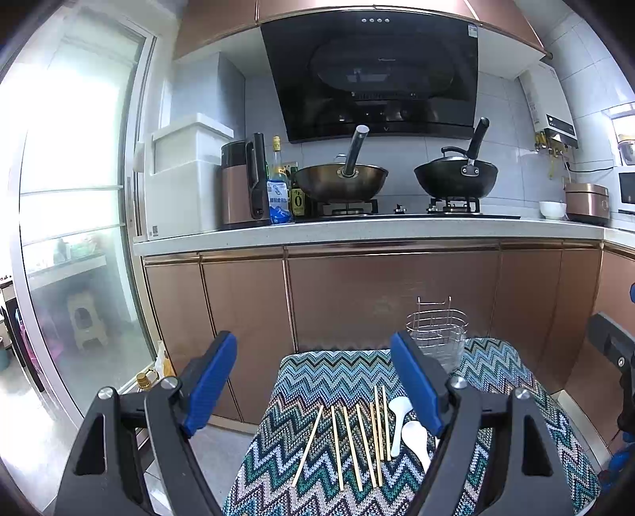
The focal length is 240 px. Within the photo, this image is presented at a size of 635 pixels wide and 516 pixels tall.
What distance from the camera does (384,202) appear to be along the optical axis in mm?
1050

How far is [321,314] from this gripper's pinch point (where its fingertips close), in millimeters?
488

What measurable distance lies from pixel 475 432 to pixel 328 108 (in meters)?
1.086

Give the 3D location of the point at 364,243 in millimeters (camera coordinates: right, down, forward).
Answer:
(115, -54, 550)

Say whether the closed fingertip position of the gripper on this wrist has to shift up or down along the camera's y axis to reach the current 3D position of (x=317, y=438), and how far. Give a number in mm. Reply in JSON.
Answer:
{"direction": "down", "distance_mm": 257}

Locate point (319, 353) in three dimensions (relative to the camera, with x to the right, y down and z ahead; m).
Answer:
(0.013, 0.227, 0.611)

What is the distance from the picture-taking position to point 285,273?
23.64 inches

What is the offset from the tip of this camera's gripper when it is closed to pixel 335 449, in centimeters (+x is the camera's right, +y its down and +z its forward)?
(3.5, 26.2, 18.3)

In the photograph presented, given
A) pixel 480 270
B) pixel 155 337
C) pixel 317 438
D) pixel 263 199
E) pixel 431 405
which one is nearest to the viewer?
pixel 431 405

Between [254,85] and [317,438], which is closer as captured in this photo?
[317,438]

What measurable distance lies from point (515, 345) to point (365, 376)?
515 mm

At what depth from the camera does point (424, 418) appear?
2.66 inches

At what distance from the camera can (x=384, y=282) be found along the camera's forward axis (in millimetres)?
566

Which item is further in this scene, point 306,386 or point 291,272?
point 291,272

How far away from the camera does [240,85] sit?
948 millimetres

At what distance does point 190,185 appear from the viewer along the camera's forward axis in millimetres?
590

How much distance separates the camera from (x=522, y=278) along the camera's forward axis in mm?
497

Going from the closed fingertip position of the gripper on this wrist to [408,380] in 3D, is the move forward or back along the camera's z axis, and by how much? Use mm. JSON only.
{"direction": "back", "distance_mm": 42}

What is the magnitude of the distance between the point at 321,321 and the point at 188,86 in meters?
1.105

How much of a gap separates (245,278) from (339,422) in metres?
0.418

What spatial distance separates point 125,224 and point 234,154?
596 millimetres

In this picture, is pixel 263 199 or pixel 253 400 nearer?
pixel 263 199

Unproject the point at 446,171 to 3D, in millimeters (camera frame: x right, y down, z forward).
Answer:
(406, -293, 629)

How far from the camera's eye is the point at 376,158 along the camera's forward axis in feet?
3.315

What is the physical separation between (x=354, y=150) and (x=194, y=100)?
0.767 metres

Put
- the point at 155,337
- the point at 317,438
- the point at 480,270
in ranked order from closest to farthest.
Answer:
1. the point at 317,438
2. the point at 480,270
3. the point at 155,337

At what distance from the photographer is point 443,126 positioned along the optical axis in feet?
2.807
